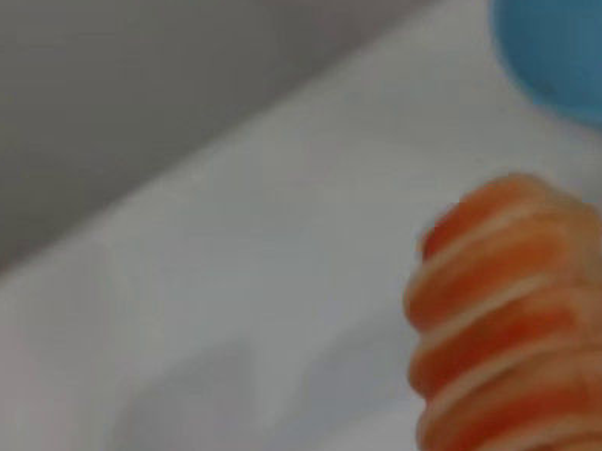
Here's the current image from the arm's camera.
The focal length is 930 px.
Checking: how far is the spot at pixel [340, 253] from my camera right now? Answer in cm. Round it. -> 49 centimeters
please estimate depth for the spot at pixel [286, 395]
Answer in cm. Round it. -> 43 centimeters
Distance between the spot at pixel [197, 436] and the spot at pixel [286, 395] please
Answer in cm. Round it. -> 5 centimeters
Estimate depth: the spot at pixel [378, 207]. Answer in cm. Round it. -> 50 centimeters
